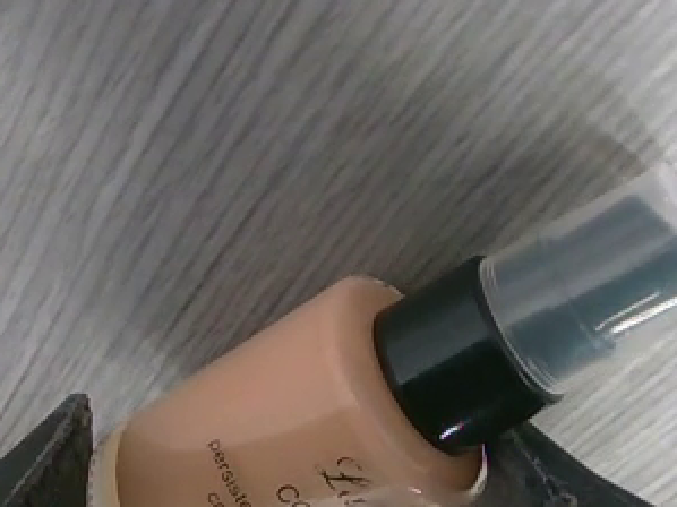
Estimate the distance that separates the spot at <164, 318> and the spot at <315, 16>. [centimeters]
Estimated: 5.8 cm.
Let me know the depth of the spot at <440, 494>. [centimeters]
About 11.8 cm.
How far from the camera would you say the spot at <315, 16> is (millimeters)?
Looks like 123 mm.
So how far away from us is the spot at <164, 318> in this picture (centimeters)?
Maybe 15.2 cm.
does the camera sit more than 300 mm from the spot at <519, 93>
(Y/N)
N
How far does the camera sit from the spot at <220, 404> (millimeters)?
Estimated at 126 mm.
